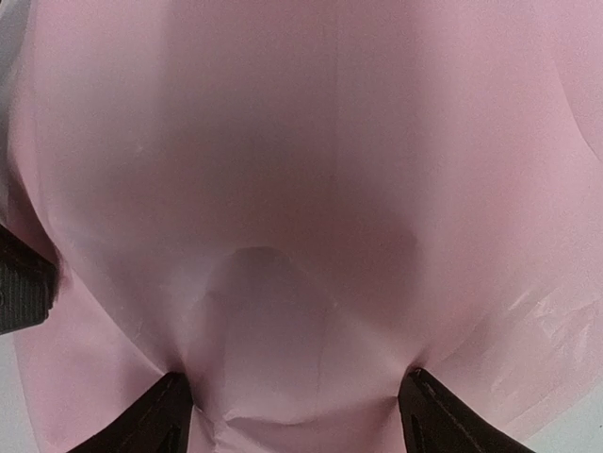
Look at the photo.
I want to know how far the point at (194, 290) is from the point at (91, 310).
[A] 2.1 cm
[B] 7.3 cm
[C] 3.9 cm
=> [C] 3.9 cm
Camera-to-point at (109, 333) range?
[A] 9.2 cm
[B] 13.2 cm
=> [A] 9.2 cm
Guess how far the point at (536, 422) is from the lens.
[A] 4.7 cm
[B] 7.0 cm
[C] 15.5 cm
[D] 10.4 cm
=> [D] 10.4 cm
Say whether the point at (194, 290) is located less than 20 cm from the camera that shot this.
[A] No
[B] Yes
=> [B] Yes
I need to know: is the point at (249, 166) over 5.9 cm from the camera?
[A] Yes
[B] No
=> [A] Yes
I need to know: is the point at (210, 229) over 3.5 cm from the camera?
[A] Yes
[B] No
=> [A] Yes
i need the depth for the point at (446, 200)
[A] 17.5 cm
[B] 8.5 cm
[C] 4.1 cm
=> [B] 8.5 cm
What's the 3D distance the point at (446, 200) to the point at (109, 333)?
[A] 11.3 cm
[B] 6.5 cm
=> [A] 11.3 cm
